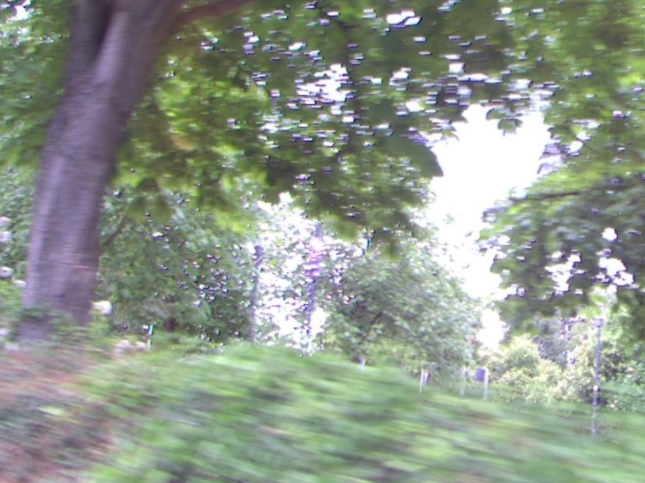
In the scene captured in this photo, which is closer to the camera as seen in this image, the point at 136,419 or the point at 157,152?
the point at 136,419

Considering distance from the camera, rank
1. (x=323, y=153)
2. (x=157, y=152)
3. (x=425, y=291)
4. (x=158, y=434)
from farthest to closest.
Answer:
1. (x=425, y=291)
2. (x=323, y=153)
3. (x=157, y=152)
4. (x=158, y=434)

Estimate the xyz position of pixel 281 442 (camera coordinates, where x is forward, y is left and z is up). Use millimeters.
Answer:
(2753, 127, -611)

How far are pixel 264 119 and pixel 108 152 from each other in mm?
3082

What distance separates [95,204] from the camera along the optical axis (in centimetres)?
587

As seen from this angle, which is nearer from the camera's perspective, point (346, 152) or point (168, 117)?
point (346, 152)

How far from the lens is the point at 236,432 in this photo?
288cm

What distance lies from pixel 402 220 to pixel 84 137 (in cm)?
298

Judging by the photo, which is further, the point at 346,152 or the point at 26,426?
the point at 346,152

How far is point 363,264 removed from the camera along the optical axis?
71.1ft

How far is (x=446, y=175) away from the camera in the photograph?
20.0 ft

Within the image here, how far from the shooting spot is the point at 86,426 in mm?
3414

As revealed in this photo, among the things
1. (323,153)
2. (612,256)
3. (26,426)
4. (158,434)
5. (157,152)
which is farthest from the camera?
(612,256)

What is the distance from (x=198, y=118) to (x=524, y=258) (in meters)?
3.97

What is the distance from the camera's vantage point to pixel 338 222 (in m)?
8.61

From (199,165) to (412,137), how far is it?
345 cm

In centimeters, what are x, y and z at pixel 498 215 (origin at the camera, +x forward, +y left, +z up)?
(1039, -211, 32)

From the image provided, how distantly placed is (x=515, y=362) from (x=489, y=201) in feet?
155

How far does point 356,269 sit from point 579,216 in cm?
1282

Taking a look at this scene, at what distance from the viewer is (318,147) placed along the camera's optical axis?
8754 mm

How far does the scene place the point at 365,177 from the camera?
329 inches

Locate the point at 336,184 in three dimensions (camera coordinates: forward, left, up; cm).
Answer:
(849, -16, 51)

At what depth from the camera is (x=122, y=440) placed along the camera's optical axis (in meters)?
3.22
